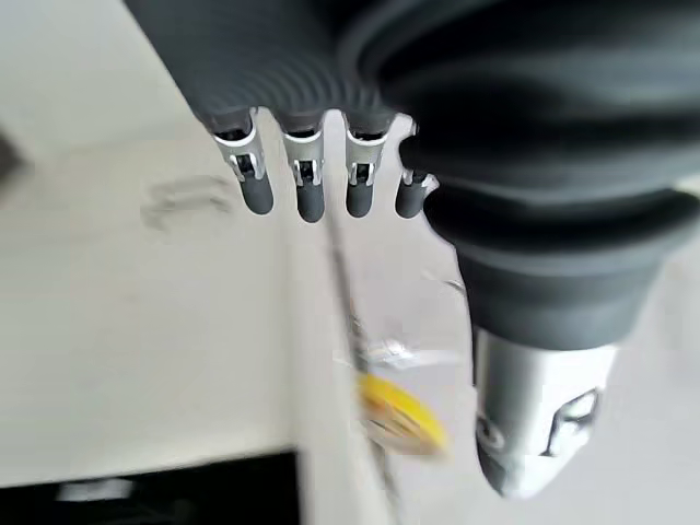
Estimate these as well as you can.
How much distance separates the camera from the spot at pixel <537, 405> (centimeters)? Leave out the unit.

7.5

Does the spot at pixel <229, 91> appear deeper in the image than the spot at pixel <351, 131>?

No

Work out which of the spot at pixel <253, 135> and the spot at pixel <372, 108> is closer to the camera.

spot at pixel <372, 108>

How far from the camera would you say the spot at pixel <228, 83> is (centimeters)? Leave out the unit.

7.2

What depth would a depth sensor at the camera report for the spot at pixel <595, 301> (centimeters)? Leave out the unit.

5.6

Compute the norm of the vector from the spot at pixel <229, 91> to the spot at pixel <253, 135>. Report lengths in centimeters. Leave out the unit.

6.4

